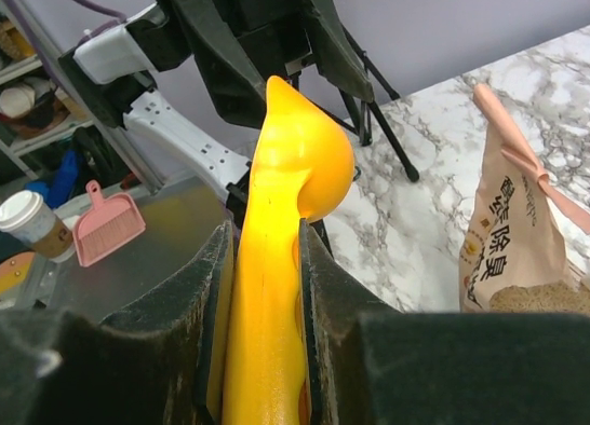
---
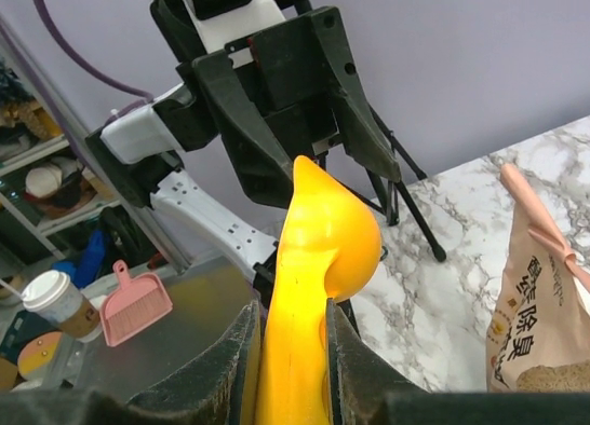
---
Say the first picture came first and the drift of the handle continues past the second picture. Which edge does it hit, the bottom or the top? the bottom
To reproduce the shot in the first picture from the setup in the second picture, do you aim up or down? down
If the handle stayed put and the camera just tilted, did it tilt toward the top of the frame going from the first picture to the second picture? yes
